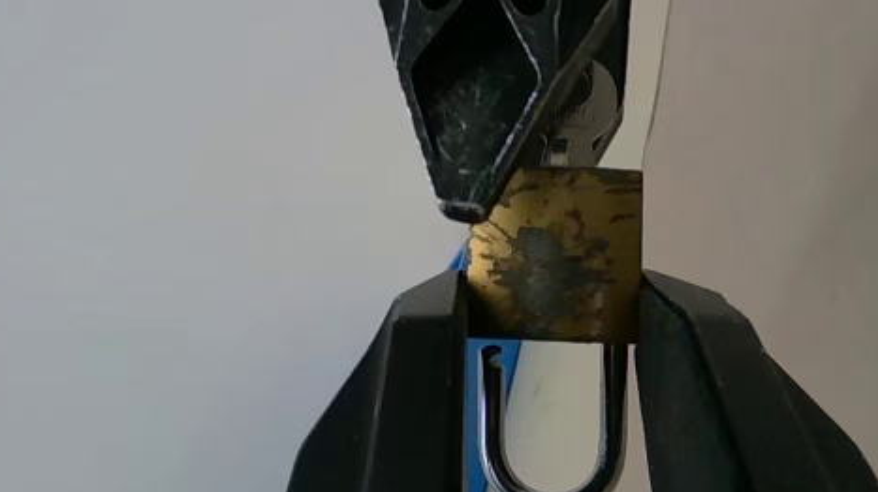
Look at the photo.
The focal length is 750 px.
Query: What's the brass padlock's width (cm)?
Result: 2.4 centimetres
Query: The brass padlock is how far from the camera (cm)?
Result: 10.1 centimetres
